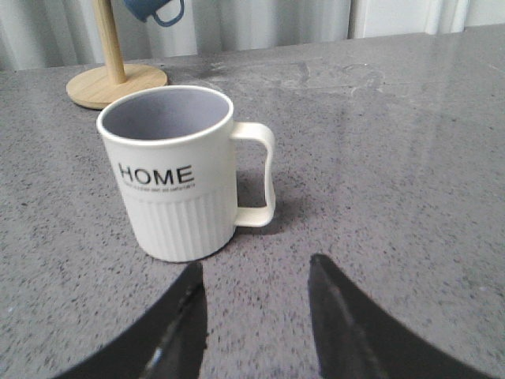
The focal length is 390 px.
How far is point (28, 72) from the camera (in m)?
0.597
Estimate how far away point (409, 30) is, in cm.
69.1
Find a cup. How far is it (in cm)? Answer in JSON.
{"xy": [179, 150], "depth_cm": 21.5}
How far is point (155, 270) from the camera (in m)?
0.266
